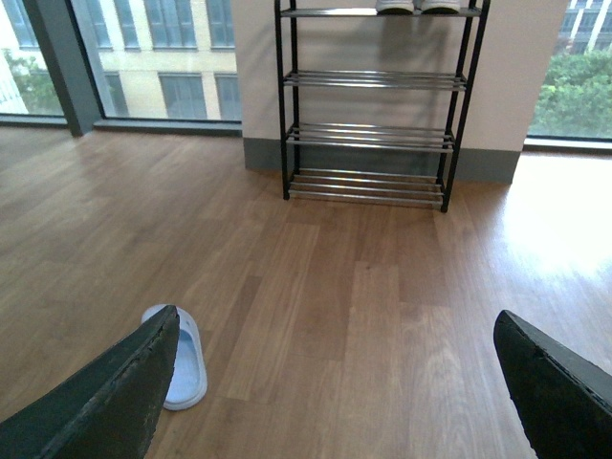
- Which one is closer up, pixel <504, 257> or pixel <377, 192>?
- pixel <504, 257>
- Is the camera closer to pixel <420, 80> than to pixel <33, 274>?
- no
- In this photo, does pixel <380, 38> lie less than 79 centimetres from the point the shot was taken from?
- no
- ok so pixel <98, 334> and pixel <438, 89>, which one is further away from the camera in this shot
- pixel <438, 89>
